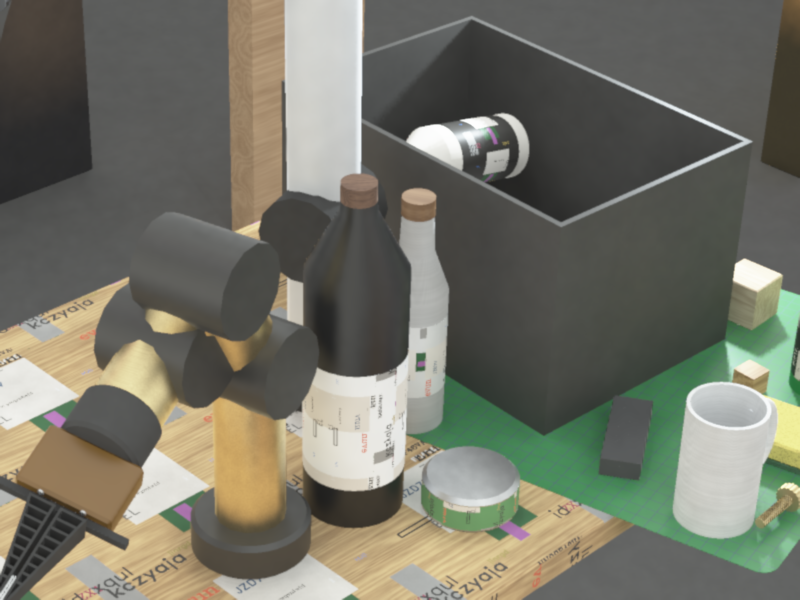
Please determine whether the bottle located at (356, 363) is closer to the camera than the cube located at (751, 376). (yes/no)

yes

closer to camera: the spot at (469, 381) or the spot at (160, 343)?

the spot at (160, 343)

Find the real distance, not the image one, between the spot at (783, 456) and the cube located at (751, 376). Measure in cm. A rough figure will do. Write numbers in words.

twelve centimetres

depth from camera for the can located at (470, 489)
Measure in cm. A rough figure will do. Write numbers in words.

one hundred sixty-three centimetres

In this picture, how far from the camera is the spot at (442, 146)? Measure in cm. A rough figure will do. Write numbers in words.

one hundred eighty-nine centimetres

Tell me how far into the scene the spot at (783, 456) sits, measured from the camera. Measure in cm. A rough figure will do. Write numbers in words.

one hundred seventy-two centimetres

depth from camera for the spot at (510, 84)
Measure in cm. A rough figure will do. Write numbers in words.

two hundred two centimetres

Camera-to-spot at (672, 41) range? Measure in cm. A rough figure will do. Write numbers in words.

four hundred ninety centimetres

